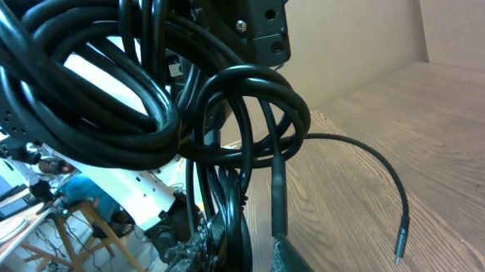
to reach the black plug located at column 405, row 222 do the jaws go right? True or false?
true
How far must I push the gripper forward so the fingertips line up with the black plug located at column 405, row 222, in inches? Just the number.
9.8
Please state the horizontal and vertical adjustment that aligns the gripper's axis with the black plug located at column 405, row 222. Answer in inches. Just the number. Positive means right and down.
9.4, 7.9
